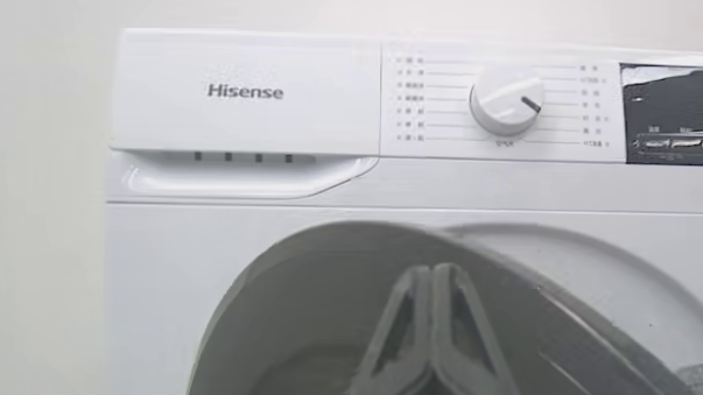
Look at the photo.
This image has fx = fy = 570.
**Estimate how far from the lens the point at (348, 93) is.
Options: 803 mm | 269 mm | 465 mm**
465 mm

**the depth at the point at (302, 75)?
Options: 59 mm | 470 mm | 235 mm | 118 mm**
470 mm

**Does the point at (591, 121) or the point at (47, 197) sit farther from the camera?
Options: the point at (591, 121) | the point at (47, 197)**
the point at (47, 197)

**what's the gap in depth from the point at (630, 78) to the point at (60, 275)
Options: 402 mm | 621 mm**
621 mm

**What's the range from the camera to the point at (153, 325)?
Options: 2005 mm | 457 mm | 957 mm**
457 mm

